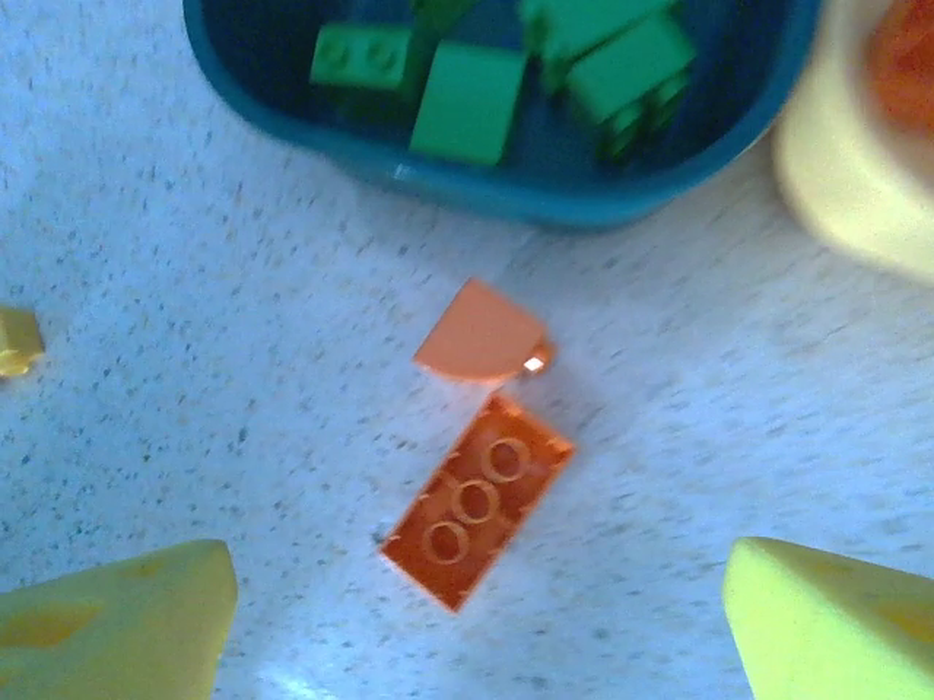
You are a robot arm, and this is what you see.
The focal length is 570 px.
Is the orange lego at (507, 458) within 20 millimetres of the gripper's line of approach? no
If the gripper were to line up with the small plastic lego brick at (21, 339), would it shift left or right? Relative to my fingers, the small plastic lego brick at (21, 339) is on my left.
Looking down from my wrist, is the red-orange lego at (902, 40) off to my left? no
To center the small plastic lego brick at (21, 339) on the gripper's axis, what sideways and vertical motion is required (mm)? In the gripper's own frame, pointing the fingers straight at the small plastic lego brick at (21, 339) calls for a shift of 178 millimetres to the left and 20 millimetres down.
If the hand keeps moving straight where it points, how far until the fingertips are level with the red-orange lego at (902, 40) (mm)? For the fingertips to be even with the red-orange lego at (902, 40), the arm must advance 122 millimetres.
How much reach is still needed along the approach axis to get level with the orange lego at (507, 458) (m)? Only counting the approach direction, the orange lego at (507, 458) is forward of the fingertip plane by 0.077 metres.
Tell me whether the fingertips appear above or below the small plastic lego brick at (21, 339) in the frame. In the frame, the fingertips are below the small plastic lego brick at (21, 339).
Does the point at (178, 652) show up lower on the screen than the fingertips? Yes.
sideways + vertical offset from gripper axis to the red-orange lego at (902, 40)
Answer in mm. The in-plane displacement from the gripper axis to the red-orange lego at (902, 40) amounts to 125 millimetres to the right and 82 millimetres up.
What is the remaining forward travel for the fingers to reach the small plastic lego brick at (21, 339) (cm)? The approach-axis offset between the TCP and the small plastic lego brick at (21, 339) is 13.3 centimetres.
